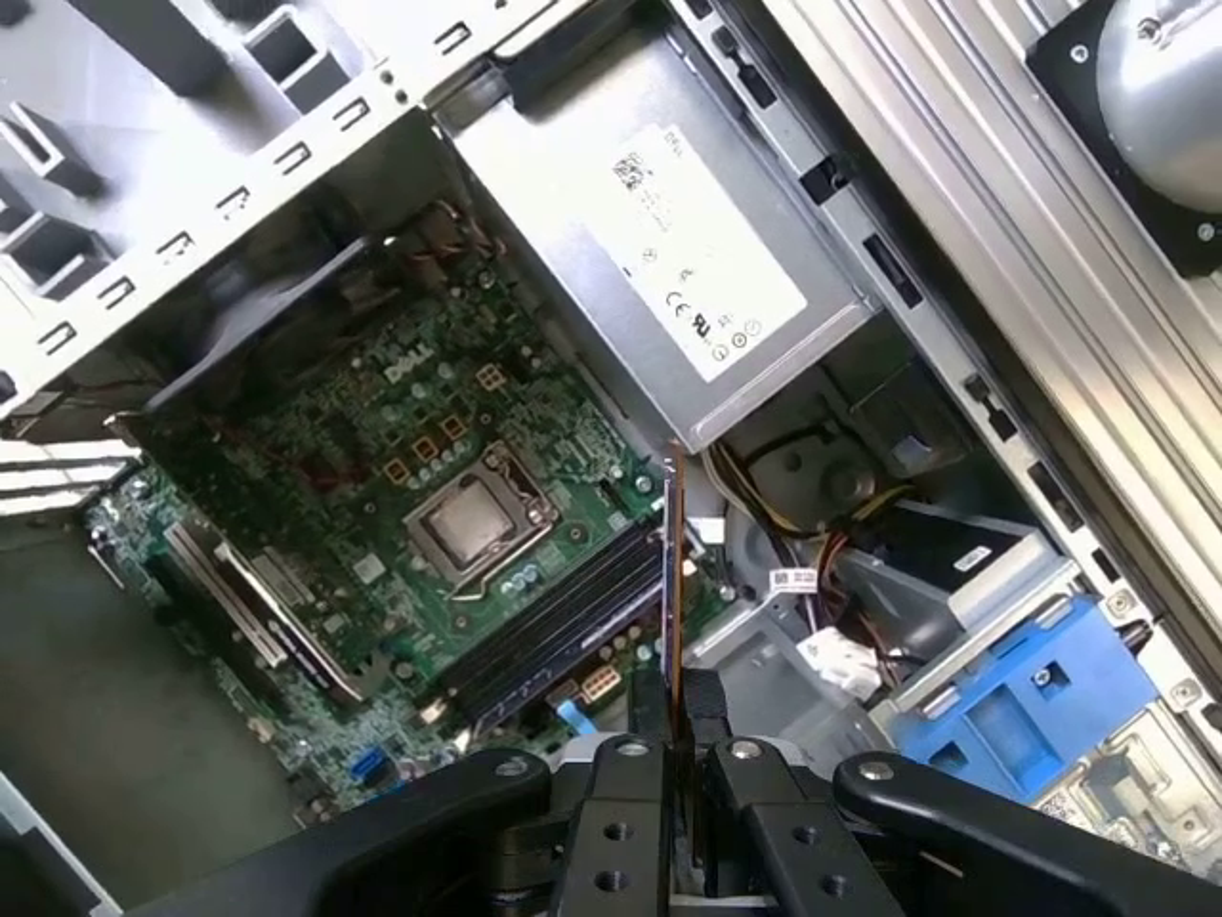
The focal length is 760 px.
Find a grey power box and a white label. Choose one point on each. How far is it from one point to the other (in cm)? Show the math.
Grey power box: at (631, 113), depth ≈ 24.3 cm
White label: at (697, 249), depth ≈ 24.6 cm
Offset across the image ≈ 4.8 cm
Depth offset = 24.6 - 24.3 = 0.3 cm
Straight-line distance = √(offset across the image² + depth offset²) = √(4.8² + 0.3²) = 4.8 cm
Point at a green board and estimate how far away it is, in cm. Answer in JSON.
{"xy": [363, 461], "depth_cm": 38.5}
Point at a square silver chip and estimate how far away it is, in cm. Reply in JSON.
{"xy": [472, 520], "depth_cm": 38.4}
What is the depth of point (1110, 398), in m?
0.41
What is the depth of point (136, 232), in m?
0.38
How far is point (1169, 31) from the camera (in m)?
0.37
